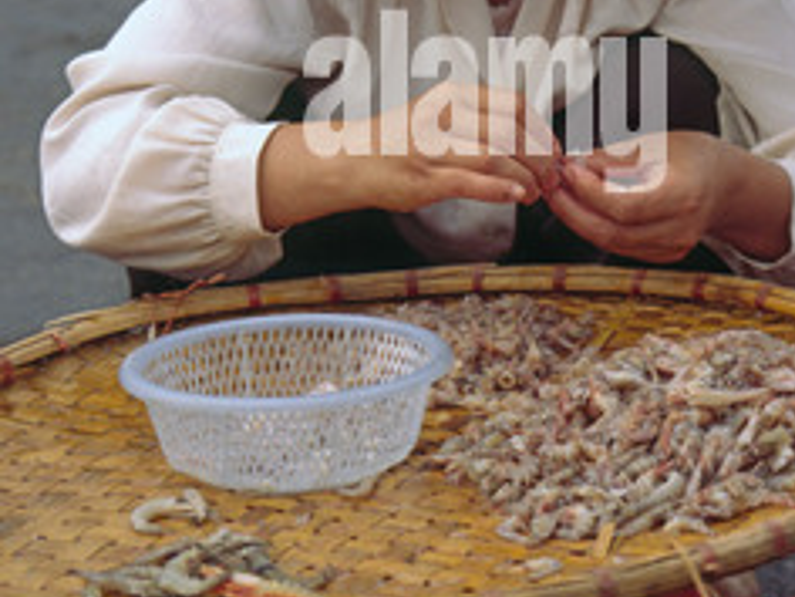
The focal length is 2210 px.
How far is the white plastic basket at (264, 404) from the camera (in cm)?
172.9
